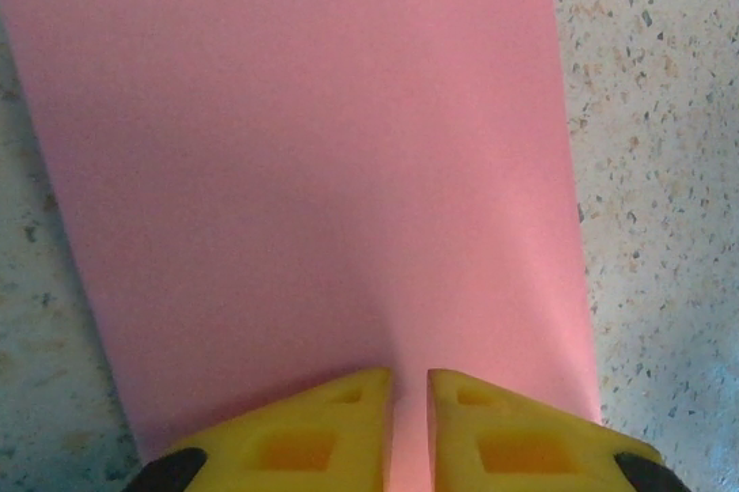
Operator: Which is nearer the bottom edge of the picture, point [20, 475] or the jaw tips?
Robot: point [20, 475]
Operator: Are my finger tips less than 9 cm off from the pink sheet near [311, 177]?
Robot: yep
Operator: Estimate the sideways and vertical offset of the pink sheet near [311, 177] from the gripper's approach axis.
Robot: left by 1.5 cm, up by 3.8 cm
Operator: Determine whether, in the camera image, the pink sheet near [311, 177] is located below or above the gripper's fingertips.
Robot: above
